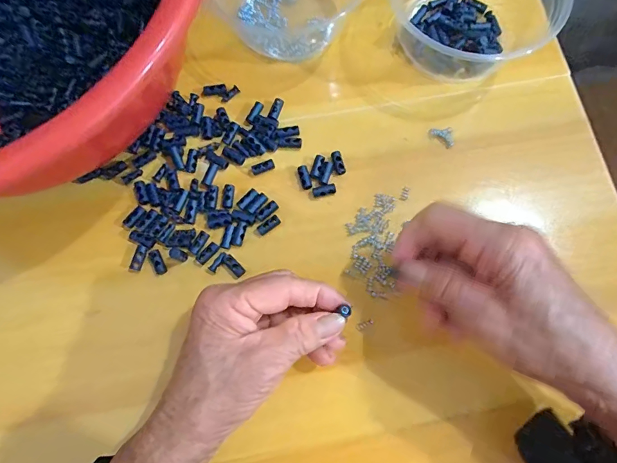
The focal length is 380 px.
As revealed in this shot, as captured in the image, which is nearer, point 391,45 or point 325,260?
point 325,260

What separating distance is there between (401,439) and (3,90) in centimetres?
41.1

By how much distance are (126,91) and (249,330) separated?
144 mm

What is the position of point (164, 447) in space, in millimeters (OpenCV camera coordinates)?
(-76, 115, 206)

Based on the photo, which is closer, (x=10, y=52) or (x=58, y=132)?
(x=58, y=132)

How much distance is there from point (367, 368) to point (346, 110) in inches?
8.01

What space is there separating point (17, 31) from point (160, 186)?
0.560 feet

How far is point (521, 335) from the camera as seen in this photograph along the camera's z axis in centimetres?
17.9

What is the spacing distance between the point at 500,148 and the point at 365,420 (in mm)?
237

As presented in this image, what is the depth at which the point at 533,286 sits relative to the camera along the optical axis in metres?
0.176

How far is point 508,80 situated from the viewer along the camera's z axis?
0.319 m

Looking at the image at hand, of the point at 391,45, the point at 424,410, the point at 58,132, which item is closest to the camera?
the point at 58,132

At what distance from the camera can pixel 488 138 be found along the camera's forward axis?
12.25 inches

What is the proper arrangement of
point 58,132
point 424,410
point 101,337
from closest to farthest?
1. point 58,132
2. point 424,410
3. point 101,337

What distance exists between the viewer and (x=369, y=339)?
0.899 feet

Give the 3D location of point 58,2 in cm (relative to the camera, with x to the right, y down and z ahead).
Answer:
(-19.6, -17.9, 30.9)

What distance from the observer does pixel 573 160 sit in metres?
0.303

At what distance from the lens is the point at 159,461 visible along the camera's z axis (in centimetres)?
20.6

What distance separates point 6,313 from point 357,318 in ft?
0.869

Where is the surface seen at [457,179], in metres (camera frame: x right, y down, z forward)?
(0.120, -0.041, 0.300)

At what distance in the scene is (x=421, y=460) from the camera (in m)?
0.255

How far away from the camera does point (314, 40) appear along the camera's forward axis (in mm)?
332

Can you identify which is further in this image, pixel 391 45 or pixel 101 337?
pixel 391 45
